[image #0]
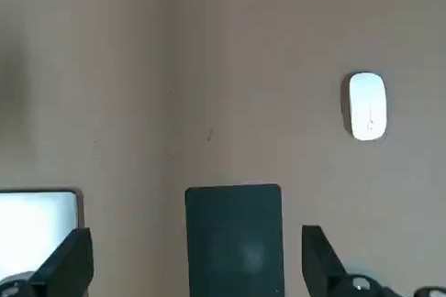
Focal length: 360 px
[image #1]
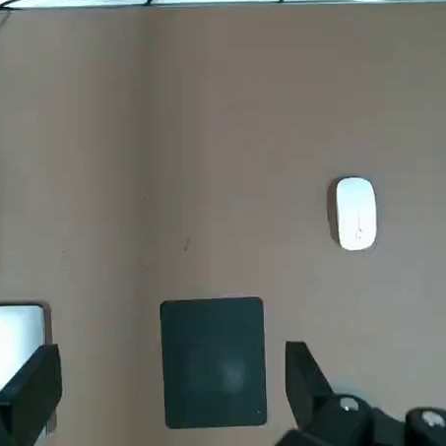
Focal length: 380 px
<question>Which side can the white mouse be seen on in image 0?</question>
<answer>right</answer>
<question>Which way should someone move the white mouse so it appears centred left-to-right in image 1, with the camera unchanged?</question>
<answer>left</answer>
